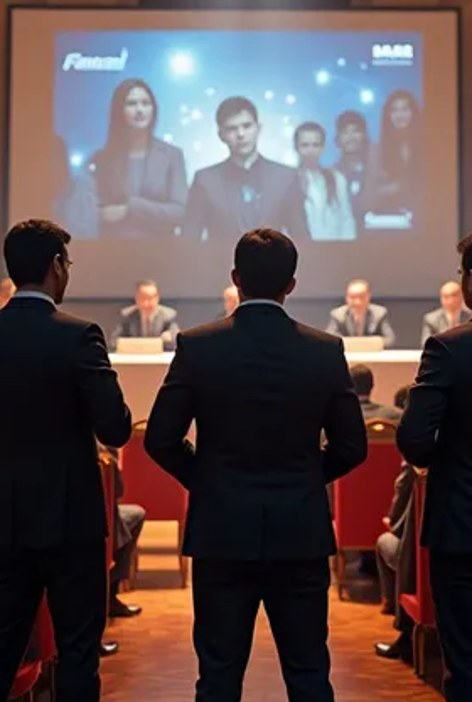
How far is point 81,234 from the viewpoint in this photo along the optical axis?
10542 millimetres

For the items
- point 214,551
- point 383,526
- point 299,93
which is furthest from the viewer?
point 299,93

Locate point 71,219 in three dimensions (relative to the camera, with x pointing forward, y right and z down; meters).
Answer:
(10.55, -1.31, -1.05)

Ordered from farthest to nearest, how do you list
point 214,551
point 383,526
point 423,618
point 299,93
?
point 299,93
point 383,526
point 423,618
point 214,551

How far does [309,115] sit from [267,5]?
3.46 ft

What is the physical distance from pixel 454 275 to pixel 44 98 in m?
3.55

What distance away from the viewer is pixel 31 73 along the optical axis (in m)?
10.5

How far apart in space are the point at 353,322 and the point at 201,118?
2.20m

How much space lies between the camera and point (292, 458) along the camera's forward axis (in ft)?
10.1

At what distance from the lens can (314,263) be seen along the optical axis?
10.5 metres

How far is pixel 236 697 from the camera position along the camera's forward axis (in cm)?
316

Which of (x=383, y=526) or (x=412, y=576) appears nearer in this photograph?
(x=412, y=576)

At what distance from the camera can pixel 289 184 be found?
10512 millimetres

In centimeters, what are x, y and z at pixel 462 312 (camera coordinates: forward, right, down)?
(987, 169, -29)

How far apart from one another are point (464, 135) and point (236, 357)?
8070mm

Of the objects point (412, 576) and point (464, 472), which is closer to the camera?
point (464, 472)

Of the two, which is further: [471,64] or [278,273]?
[471,64]

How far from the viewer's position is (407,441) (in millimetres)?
3133

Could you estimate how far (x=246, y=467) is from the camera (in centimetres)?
308

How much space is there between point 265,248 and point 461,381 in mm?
561

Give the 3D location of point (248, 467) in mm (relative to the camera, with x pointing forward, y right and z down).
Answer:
(3080, 29, 267)

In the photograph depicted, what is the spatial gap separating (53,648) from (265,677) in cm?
93

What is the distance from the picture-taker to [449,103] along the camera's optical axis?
10.5 metres
